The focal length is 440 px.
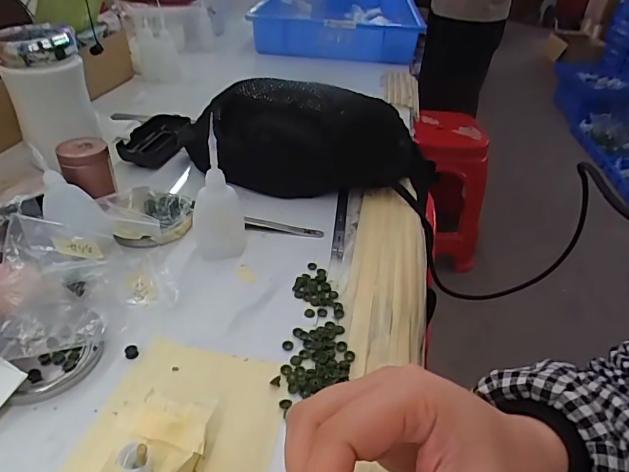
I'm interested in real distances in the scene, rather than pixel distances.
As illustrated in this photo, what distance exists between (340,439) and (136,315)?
0.728 feet

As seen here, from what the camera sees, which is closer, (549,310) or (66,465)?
(66,465)

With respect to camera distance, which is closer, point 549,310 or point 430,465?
point 430,465

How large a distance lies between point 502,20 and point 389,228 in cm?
155.3

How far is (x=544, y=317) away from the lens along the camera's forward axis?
5.293 feet

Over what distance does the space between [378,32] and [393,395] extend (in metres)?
0.845

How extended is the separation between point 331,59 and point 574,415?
905 mm

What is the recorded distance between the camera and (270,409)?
28.2cm

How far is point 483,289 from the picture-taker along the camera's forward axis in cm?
173.3

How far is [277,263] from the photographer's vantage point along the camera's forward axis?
1.303ft

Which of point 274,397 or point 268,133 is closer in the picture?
point 274,397

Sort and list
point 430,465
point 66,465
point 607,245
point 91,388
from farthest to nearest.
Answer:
point 607,245 > point 91,388 > point 66,465 > point 430,465

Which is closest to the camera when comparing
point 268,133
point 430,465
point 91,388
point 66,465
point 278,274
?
point 430,465

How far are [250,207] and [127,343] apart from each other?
0.191m

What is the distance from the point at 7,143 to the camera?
49.7 cm

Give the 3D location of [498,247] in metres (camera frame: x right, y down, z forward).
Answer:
(0.762, 0.046, 1.829)

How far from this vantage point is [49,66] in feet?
1.446

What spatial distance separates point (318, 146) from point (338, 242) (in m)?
0.115

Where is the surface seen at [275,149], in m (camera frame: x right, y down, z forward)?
(-0.042, -0.093, 0.474)

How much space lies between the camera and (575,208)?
1899 mm

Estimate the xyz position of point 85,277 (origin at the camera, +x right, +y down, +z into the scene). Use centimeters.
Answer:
(-17.1, 3.1, 33.0)

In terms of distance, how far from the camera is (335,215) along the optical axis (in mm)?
458

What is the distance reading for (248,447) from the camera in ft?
0.861
